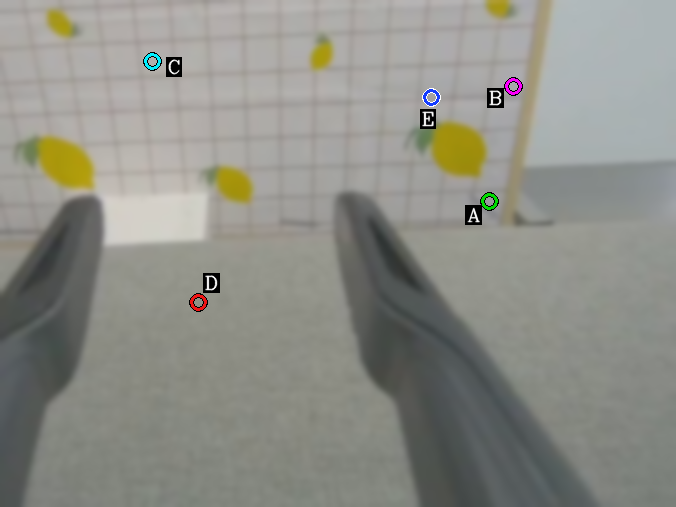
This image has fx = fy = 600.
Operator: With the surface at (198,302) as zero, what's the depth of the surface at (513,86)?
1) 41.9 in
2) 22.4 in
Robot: 2
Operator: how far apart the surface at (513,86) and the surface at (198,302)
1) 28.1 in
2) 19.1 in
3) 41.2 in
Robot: 1
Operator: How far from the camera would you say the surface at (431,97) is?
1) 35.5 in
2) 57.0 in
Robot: 1
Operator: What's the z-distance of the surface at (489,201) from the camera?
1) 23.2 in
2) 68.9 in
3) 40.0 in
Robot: 3
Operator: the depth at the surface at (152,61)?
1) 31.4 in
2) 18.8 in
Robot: 1
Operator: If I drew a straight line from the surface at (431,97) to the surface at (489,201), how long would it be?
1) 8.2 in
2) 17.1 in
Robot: 1
